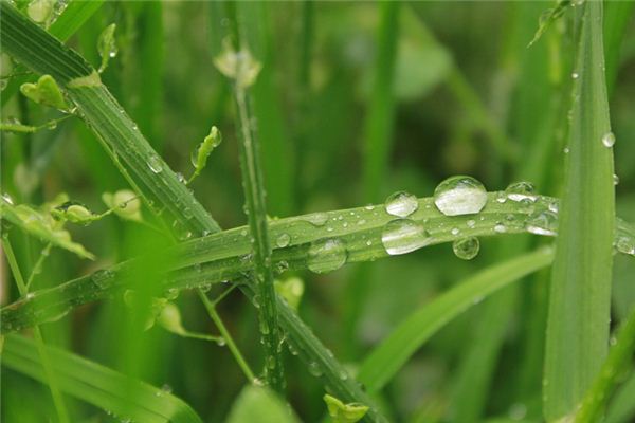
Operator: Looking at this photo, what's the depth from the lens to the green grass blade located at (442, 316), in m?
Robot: 0.145 metres
